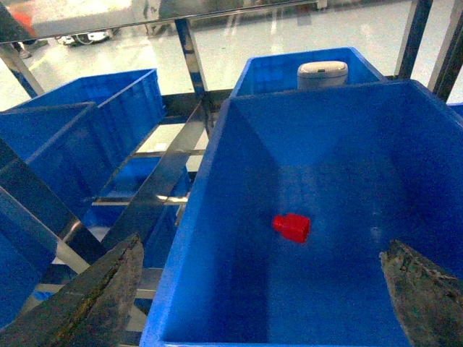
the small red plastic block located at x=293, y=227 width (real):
4.3 centimetres
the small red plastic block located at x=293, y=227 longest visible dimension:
6.0 centimetres
